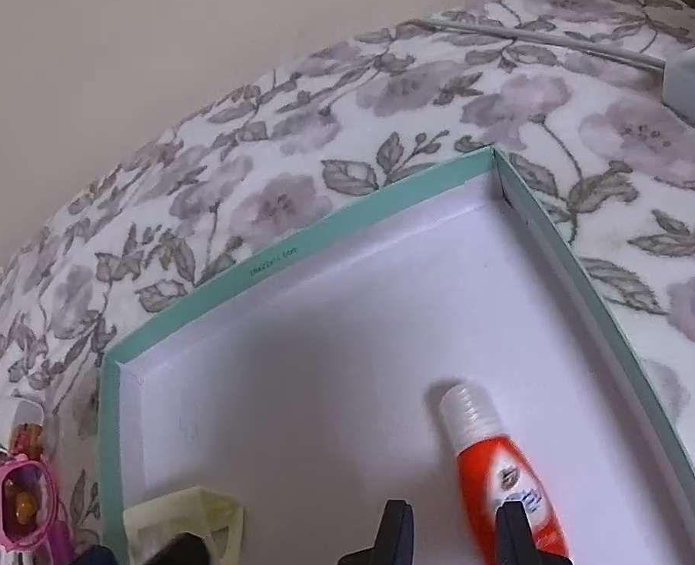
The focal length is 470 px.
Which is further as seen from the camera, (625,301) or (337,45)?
(337,45)

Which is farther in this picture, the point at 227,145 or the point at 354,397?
the point at 227,145

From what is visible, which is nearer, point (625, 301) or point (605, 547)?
point (605, 547)

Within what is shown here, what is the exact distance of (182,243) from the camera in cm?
31.5

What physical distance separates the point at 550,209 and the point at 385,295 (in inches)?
3.43

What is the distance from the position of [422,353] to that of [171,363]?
146 millimetres

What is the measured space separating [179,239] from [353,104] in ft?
0.492

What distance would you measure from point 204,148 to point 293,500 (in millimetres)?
307

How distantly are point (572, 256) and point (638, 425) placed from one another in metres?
0.067

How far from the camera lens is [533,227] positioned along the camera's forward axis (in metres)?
0.192

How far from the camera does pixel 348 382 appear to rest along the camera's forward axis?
0.642 ft

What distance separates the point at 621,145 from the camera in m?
0.213

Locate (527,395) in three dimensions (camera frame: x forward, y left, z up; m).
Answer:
(0.160, -0.066, -0.040)

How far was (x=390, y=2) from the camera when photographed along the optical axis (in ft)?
1.251

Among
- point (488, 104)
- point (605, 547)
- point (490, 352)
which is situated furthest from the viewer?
point (488, 104)

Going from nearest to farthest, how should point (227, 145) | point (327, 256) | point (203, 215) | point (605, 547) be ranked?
1. point (605, 547)
2. point (327, 256)
3. point (203, 215)
4. point (227, 145)

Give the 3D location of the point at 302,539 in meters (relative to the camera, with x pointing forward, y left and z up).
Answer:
(0.166, 0.021, -0.098)

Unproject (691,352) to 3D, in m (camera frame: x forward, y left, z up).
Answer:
(0.143, -0.129, -0.021)

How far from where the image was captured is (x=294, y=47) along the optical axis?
0.409 m

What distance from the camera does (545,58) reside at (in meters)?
0.278

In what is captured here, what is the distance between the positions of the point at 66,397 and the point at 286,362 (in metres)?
0.202

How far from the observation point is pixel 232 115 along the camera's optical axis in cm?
39.7

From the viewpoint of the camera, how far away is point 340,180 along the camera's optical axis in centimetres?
27.7
